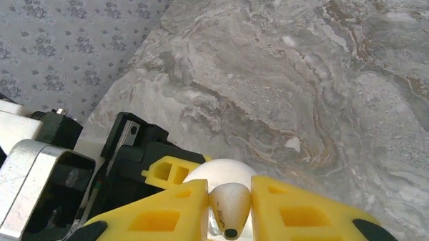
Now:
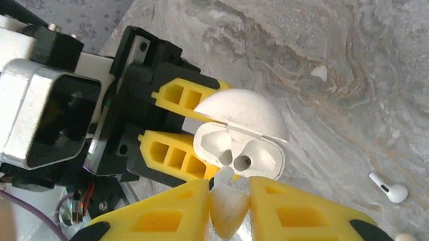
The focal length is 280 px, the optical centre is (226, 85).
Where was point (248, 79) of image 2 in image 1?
[226, 155]
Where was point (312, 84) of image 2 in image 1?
[287, 155]
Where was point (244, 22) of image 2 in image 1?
[218, 100]
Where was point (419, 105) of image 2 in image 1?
[386, 168]
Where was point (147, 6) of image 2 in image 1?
[125, 89]
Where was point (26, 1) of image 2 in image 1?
[3, 90]
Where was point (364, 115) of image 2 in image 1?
[339, 182]
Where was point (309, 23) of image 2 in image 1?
[278, 98]
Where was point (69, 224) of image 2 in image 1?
out of view
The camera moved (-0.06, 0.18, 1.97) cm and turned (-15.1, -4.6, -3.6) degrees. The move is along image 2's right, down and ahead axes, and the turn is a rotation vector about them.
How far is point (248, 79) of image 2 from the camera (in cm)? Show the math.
Same point in image 1: (226, 155)
Lens distortion: small
Corrected for the turn = (226, 155) rotated by (15.1, 4.6, 3.6) degrees = (246, 80)
Parallax in x = 246 - 248 = -2 px, too small to triangulate
Estimated depth ~ 39.0 cm
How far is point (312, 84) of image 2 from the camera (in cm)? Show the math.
Same point in image 1: (287, 155)
Lens distortion: small
Corrected for the turn = (287, 155) rotated by (15.1, 4.6, 3.6) degrees = (307, 85)
Parallax in x = 307 - 312 = -5 px, too small to triangulate
Estimated depth ~ 33.2 cm
